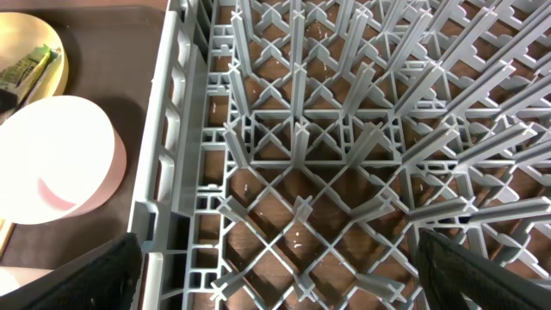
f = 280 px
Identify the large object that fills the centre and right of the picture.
It is a grey dish rack.
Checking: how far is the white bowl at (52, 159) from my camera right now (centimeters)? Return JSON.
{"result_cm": 28.6}
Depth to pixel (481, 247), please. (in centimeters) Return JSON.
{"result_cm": 24.4}
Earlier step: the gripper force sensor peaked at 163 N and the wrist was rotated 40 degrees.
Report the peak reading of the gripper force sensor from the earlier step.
163 N
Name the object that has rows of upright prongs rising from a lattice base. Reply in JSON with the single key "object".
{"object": "dish rack"}
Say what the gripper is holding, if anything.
nothing
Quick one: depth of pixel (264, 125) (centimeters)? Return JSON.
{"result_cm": 29.3}
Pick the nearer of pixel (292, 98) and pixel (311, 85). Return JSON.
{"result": "pixel (292, 98)"}
